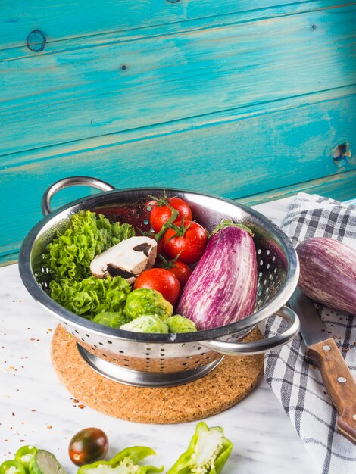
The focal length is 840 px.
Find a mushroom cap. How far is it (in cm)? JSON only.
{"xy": [126, 258], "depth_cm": 80.0}
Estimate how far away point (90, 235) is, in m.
0.806
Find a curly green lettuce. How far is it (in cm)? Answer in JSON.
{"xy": [81, 245], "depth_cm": 79.9}
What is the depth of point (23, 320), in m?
0.812
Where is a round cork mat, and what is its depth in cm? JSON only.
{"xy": [155, 399], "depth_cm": 72.2}
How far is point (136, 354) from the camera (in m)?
0.673
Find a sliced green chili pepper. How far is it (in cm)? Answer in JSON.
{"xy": [123, 463], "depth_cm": 65.0}
